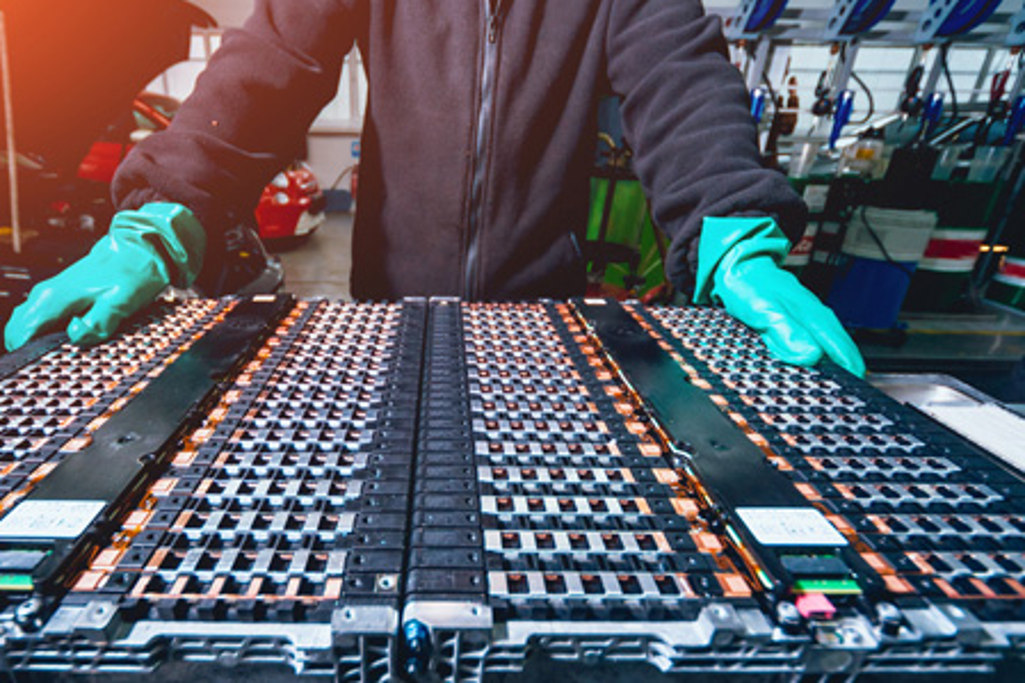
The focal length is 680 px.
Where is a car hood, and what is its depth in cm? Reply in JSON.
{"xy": [44, 69], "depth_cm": 135.1}
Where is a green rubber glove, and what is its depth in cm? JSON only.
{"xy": [115, 277], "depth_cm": 71.3}
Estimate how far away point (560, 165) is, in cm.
94.0
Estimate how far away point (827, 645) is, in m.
0.383
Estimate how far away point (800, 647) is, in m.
0.386
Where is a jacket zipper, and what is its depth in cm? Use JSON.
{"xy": [491, 78], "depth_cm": 88.6}
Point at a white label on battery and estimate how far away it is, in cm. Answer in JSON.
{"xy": [49, 519], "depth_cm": 42.6}
